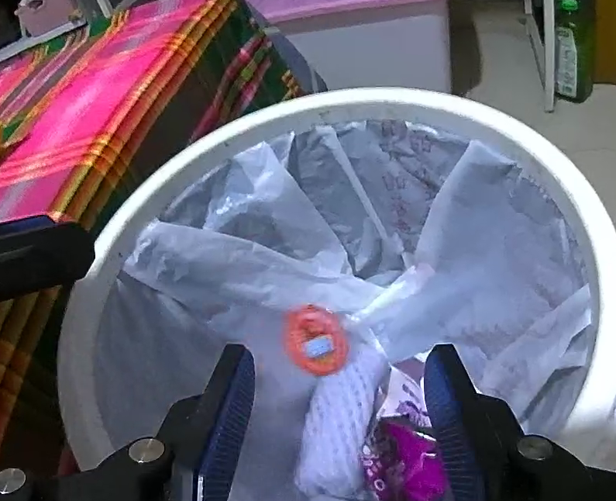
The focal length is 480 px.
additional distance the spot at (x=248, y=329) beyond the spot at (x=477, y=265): 4.2 cm
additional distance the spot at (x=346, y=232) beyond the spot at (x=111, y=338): 10.0 cm
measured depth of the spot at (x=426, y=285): 30.8 cm
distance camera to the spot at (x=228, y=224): 28.0 cm
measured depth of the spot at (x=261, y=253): 29.5 cm
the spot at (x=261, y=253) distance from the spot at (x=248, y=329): 5.0 cm
